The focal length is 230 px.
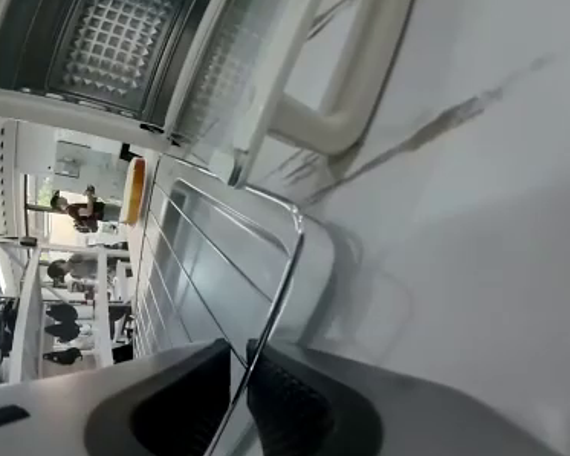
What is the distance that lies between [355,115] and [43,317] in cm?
213.1

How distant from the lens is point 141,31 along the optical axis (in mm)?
319

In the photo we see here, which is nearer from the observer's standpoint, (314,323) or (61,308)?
(314,323)

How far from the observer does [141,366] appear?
0.209 feet

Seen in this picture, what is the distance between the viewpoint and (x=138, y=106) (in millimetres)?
384

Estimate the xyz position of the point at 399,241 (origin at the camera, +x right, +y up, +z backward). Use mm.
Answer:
(46, -5, -91)

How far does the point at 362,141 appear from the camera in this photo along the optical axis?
10.7 centimetres

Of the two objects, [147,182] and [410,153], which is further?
[147,182]

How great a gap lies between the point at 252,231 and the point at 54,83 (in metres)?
0.50

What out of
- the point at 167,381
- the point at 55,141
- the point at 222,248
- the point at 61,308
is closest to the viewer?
the point at 167,381

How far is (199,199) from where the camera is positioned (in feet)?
0.71

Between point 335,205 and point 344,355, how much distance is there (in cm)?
7.0

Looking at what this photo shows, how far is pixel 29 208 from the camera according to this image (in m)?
2.85

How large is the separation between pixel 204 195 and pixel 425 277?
0.19m

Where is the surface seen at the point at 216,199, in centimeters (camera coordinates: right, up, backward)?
(-5.8, 2.5, -19.1)

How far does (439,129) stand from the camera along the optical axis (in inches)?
3.28

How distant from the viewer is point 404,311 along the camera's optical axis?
0.09 metres

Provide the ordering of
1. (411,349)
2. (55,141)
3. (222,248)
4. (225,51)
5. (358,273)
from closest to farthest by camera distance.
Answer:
(411,349)
(358,273)
(222,248)
(225,51)
(55,141)

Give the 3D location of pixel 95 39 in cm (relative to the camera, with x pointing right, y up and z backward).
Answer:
(-33.8, 36.7, -27.3)

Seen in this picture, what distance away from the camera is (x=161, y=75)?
38.1 cm

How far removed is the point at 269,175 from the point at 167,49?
451 mm

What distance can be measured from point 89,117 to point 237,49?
174mm

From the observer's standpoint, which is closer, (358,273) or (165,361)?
(165,361)
